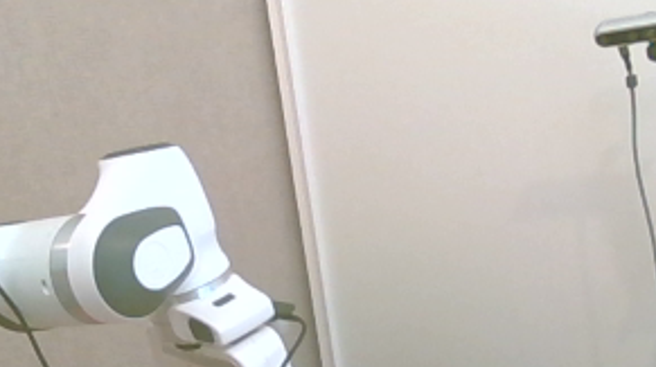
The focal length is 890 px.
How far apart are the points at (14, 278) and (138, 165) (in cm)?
13.7
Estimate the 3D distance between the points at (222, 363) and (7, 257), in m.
0.21
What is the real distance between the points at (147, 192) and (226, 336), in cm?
13.9
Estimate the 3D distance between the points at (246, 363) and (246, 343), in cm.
1.9
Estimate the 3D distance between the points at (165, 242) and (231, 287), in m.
0.10
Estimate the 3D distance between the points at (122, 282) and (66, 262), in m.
0.05
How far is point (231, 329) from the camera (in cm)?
77.4
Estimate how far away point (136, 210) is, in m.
0.73
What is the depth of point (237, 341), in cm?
78.8
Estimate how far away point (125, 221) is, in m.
0.71
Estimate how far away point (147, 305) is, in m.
0.72
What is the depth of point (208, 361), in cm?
84.8
